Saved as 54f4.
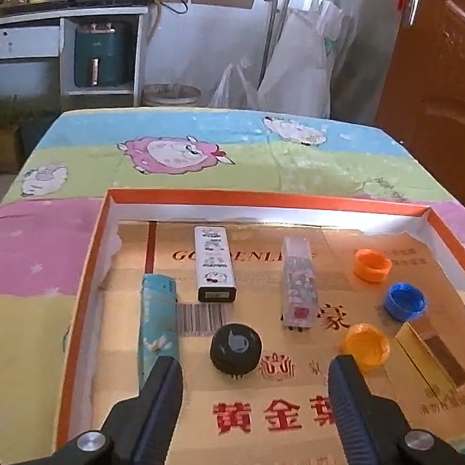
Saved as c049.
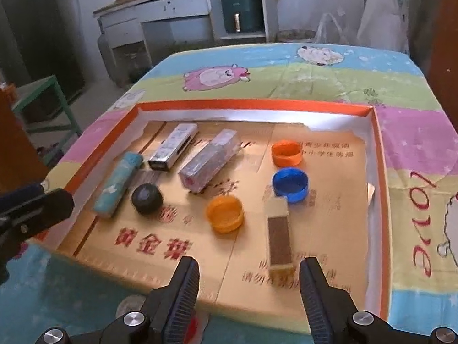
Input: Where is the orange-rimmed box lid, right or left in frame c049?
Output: Right.
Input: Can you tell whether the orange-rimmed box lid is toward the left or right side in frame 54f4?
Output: Left.
